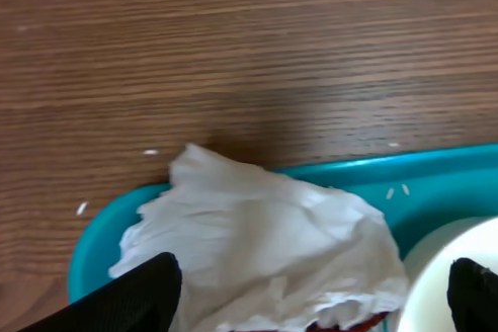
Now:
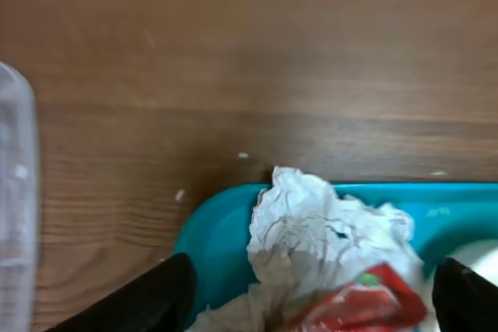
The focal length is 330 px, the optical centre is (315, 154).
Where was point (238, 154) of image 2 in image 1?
[144, 151]
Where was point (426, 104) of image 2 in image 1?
[370, 61]
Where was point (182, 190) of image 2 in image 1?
[85, 202]
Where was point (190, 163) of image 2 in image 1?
[89, 169]
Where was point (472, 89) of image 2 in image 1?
[426, 34]
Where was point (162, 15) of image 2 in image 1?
out of view
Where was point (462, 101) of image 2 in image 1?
[415, 51]
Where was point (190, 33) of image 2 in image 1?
[66, 12]
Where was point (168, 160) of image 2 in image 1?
[62, 169]
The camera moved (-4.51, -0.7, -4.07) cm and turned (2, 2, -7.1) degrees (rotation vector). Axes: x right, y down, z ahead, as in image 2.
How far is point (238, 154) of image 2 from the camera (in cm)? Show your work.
In image 1: (144, 151)
Lens distortion: small
Without the rotation = (144, 151) rotated by (-2, -2, 7.1) degrees = (130, 140)
Parallax in x = 130 - 238 = -108 px
Pixels from centre = 130 - 315 = -185 px
Depth = (focal length * move right - pixels from centre * move ahead) / parallax = (330 * (-4.51) - (-185) * (-4.07)) / (-108) = (-1488.3 - 752.95) / (-108) = -2241.25 / (-108) = 20.8 cm
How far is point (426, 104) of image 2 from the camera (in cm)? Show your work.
In image 1: (370, 61)
Lens distortion: small
Without the rotation = (370, 61) rotated by (-2, -2, 7.1) degrees = (368, 80)
Parallax in x = 368 - 426 = -58 px
Pixels from centre = 368 - 315 = 53 px
Depth = (focal length * move right - pixels from centre * move ahead) / parallax = (330 * (-4.51) - 53 * (-4.07)) / (-58) = (-1488.3 - (-215.71)) / (-58) = -1272.59 / (-58) = 21.9 cm
